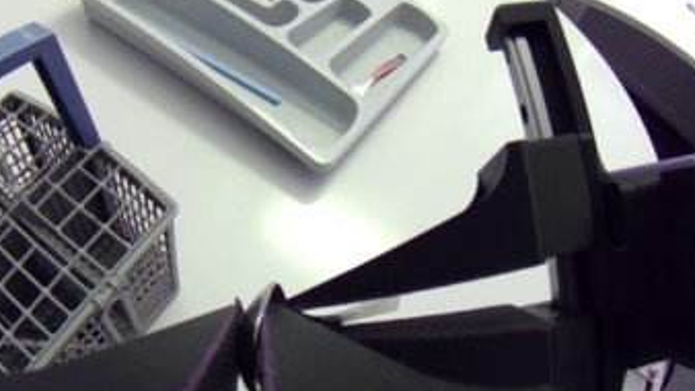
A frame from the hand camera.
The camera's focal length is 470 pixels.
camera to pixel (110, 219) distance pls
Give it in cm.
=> 21.2 cm.
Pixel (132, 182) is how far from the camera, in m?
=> 0.230 m.
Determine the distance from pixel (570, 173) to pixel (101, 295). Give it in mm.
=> 194 mm.
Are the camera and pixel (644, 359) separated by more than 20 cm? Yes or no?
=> No.
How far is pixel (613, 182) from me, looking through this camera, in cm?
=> 10.7 cm.
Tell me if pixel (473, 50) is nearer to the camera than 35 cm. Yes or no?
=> No.
